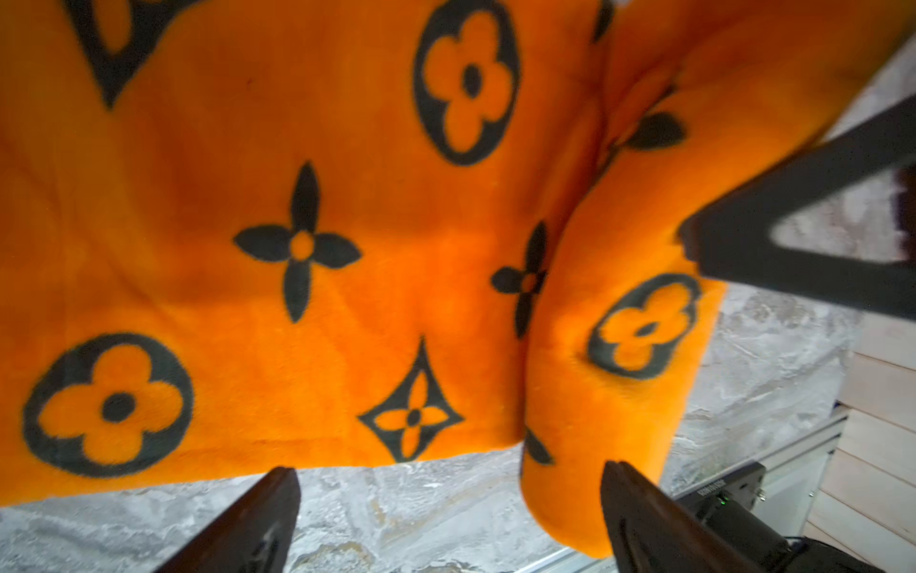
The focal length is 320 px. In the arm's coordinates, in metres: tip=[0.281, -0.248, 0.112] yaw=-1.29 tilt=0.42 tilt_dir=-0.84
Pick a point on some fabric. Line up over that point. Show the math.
Fabric: at (341, 216)
Spot straight below the gripper: (397, 350)
Error right in the image ~ -0.021 m
Error up in the image ~ 0.063 m
Image right, in the arm's axes = (cos(yaw), sin(yaw)) = (cos(-1.29), sin(-1.29)) = (0.277, -0.961)
Image up, in the arm's axes = (-sin(yaw), cos(yaw)) = (0.961, 0.277)
Move = error right * image right + error up * image up = -0.021 * (0.277, -0.961) + 0.063 * (0.961, 0.277) = (0.055, 0.038) m
Target = tip + move = (0.281, -0.248) + (0.055, 0.038) = (0.336, -0.210) m
Distance to move = sqrt(0.055**2 + 0.038**2) = 0.067 m
Lined up before the move (within 0.02 m)? 0.067 >= 0.02, so no
